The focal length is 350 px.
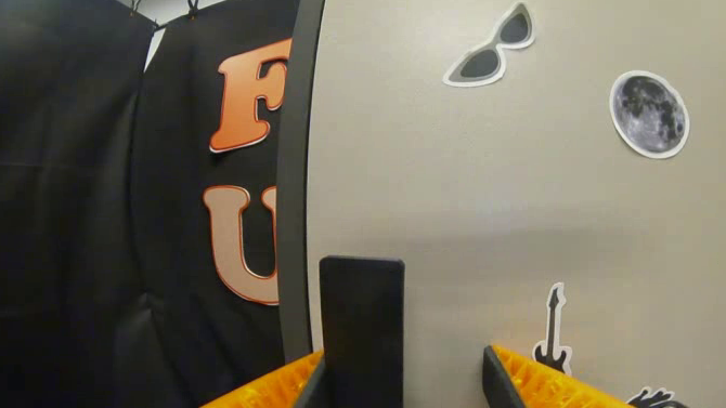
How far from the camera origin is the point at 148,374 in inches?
29.58

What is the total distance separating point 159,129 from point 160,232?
330 millimetres

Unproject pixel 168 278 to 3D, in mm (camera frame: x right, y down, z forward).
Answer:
(-532, 225, 840)

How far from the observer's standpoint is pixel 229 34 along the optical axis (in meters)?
0.841

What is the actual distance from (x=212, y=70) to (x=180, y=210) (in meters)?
0.429

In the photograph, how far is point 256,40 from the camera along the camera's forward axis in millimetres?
800

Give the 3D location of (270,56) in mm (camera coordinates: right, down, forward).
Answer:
(-235, -402, 771)

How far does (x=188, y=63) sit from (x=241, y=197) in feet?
1.727

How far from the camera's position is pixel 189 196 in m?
0.837

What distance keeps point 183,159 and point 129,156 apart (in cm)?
23.2

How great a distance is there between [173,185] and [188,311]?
0.379m

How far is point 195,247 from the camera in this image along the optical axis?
2.713ft

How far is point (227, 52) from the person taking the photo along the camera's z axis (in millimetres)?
833

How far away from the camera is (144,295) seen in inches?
32.56

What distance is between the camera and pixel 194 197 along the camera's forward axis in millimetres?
831

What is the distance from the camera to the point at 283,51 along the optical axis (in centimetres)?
75.9

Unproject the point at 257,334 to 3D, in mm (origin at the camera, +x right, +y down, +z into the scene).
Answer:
(-263, 355, 775)

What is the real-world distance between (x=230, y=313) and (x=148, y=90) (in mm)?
795
